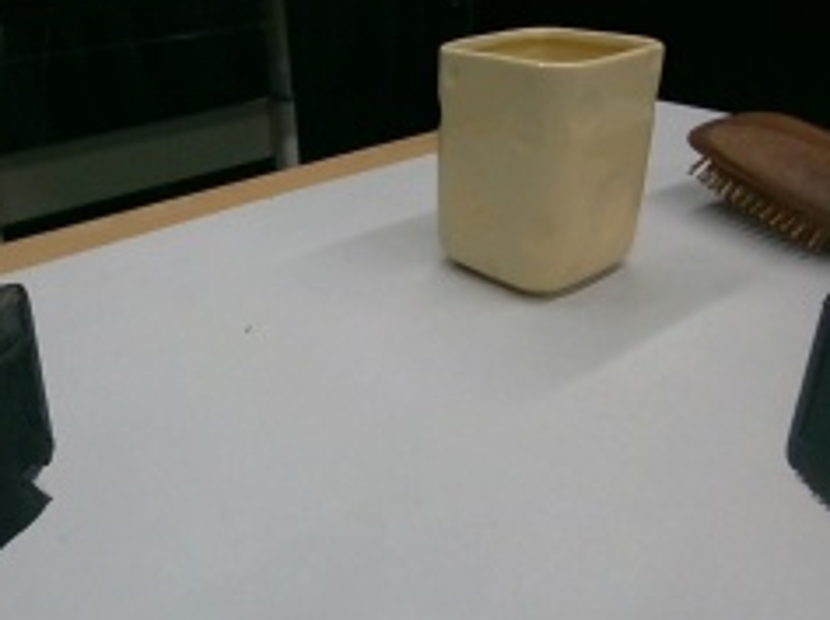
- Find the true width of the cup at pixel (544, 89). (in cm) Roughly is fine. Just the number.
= 10
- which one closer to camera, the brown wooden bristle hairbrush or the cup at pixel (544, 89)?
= cup
